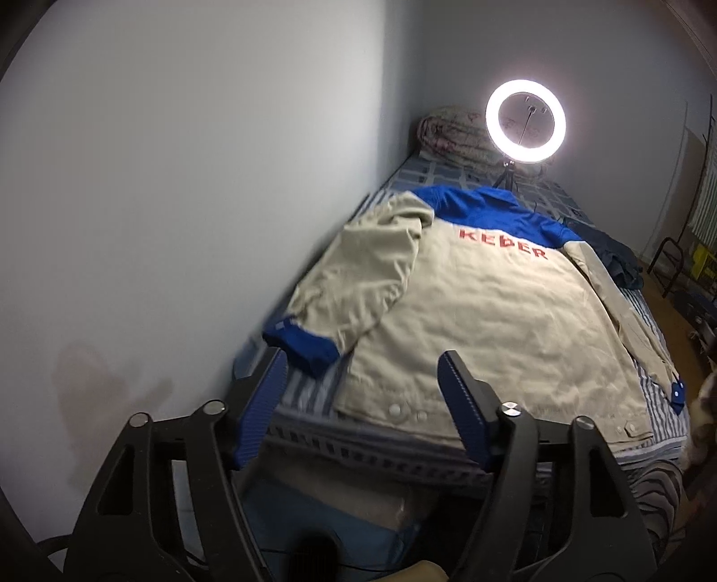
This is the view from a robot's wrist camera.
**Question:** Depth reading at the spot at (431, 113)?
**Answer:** 121.3 cm.

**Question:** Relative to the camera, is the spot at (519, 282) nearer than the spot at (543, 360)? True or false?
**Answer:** False.

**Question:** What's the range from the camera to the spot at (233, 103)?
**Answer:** 24.7 cm.

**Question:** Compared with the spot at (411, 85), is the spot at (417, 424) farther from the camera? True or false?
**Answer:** False.

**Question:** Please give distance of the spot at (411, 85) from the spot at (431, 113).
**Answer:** 23.0 cm.

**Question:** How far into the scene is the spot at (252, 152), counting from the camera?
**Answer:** 31.4 cm.

